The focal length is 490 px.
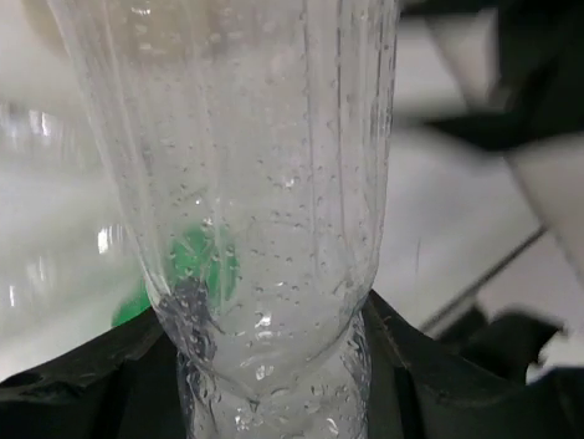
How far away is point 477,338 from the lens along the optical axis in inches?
17.31

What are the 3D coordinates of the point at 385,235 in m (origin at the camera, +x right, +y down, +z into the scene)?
(0.110, 0.019, 0.571)

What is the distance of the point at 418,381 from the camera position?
0.246 ft

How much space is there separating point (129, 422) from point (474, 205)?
63.0 centimetres

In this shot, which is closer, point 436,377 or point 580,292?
point 436,377

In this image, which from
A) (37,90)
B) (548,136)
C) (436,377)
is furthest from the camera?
(37,90)

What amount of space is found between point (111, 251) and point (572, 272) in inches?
24.20

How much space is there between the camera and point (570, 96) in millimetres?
201

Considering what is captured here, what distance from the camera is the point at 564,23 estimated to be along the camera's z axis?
0.214 metres

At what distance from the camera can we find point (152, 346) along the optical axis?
94 millimetres

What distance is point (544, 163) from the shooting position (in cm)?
65.8

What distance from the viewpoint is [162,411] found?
0.100 meters

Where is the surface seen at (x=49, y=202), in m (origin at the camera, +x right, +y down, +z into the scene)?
(-0.212, -0.015, 0.428)

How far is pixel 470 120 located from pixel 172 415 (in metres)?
0.195

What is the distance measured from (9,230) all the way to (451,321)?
471 mm

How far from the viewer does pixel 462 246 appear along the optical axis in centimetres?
61.8

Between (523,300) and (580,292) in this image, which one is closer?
(523,300)

